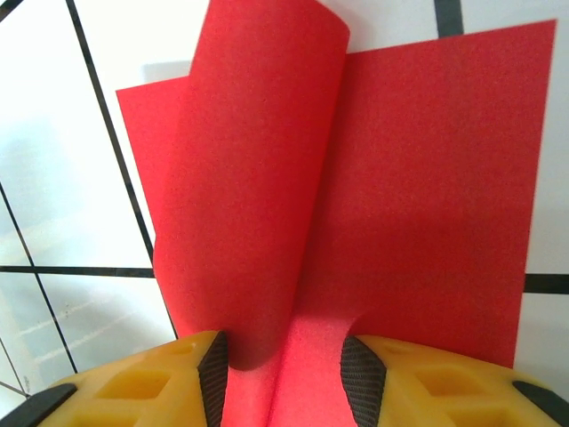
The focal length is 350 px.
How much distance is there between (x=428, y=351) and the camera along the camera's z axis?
2.92 inches

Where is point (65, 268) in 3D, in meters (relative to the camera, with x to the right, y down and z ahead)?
(-0.100, 0.023, 0.159)

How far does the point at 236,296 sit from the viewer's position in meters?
0.086

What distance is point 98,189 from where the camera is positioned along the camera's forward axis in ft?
0.415

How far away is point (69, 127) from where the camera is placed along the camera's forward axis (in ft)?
0.405

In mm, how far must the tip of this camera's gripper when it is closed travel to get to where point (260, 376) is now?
13

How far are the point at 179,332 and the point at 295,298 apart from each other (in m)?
0.037

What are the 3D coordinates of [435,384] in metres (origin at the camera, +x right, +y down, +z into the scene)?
(0.031, 0.034, 0.071)

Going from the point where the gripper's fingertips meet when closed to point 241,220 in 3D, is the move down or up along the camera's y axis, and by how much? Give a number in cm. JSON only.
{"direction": "up", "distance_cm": 3.4}

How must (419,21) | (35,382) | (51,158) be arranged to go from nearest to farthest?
(419,21) < (51,158) < (35,382)

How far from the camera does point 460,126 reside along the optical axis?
62 millimetres

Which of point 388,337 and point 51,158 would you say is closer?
point 388,337

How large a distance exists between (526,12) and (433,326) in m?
0.060

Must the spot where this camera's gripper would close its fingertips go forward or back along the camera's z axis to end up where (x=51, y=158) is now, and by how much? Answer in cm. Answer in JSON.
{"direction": "forward", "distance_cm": 4.3}

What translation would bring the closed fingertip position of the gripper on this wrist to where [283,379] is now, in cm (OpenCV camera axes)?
(-0.2, 1.3, 1.0)

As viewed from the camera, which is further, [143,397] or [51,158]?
[51,158]

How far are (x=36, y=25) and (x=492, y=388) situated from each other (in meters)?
0.160

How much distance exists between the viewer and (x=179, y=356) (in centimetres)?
7.5

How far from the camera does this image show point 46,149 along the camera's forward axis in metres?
0.136

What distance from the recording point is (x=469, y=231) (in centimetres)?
6.7

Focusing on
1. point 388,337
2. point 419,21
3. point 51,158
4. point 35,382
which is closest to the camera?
point 419,21

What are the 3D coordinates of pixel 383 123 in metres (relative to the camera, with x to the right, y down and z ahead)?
(0.020, -0.019, 0.069)

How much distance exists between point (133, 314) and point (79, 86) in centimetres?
8.6

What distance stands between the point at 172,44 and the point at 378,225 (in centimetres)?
6.9

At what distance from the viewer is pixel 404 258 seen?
0.247ft
